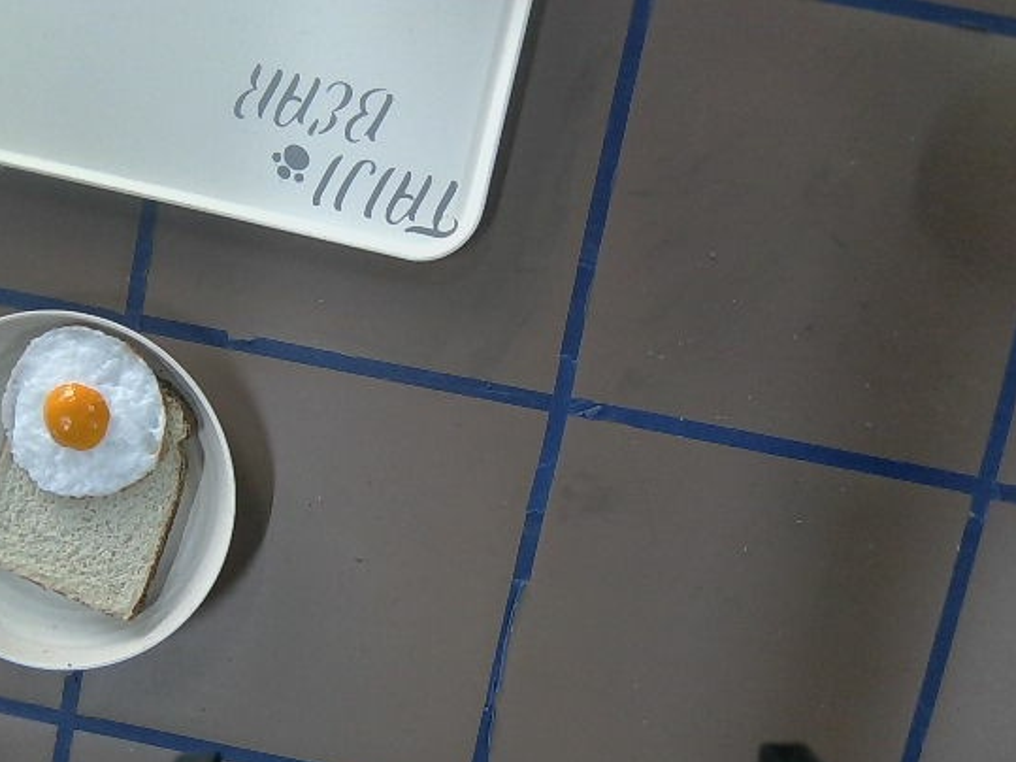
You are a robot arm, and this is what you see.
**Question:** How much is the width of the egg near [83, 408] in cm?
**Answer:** 9.1 centimeters

